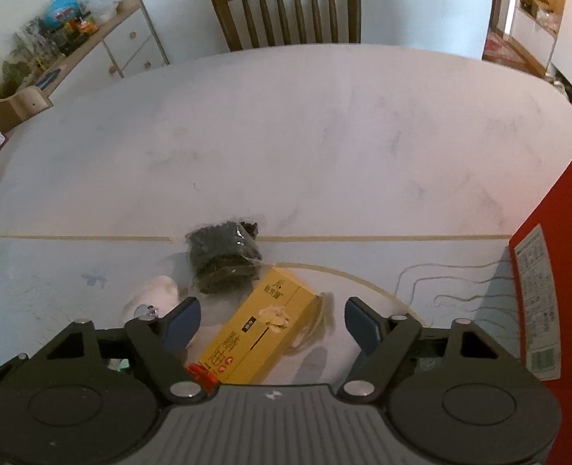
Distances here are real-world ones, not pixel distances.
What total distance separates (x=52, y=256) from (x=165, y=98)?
0.799ft

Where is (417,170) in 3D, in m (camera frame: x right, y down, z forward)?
(0.112, -0.052, 0.229)

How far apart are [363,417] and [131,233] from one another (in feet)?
0.82

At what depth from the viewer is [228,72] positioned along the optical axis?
1.132ft

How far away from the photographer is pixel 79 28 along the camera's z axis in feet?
1.96

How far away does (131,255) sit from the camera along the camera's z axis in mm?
228

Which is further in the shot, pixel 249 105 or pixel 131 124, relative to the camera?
pixel 131 124

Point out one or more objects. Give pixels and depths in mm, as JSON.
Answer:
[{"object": "table", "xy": [276, 134], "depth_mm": 271}]

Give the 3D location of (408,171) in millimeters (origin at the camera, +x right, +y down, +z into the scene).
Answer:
(103, -51, 230)

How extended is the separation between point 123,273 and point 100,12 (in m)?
1.01

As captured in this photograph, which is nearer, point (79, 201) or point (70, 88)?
point (79, 201)

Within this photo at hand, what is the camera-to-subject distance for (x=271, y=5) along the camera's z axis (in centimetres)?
74.0

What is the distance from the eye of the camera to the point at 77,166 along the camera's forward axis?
1.014ft

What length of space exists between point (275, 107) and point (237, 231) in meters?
0.17

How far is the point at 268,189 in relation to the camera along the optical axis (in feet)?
0.79

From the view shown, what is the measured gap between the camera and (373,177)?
0.23 metres

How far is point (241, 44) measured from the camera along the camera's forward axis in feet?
2.77

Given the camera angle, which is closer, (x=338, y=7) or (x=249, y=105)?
(x=249, y=105)
